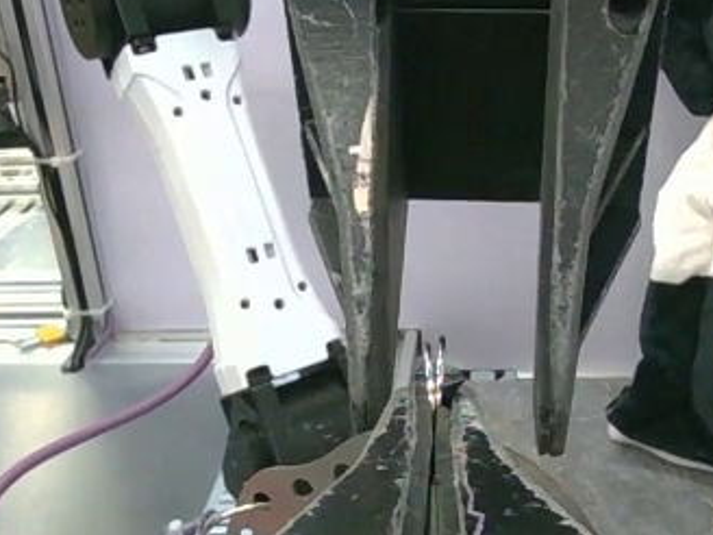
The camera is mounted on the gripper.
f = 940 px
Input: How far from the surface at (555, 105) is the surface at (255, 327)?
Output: 35.4 cm
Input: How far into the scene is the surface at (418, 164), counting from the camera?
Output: 22.5 cm
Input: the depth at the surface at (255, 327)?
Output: 50.8 cm
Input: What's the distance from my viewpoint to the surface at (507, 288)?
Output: 83.5 cm
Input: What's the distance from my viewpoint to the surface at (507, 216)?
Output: 81.0 cm
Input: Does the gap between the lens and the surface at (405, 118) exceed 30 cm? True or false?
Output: false
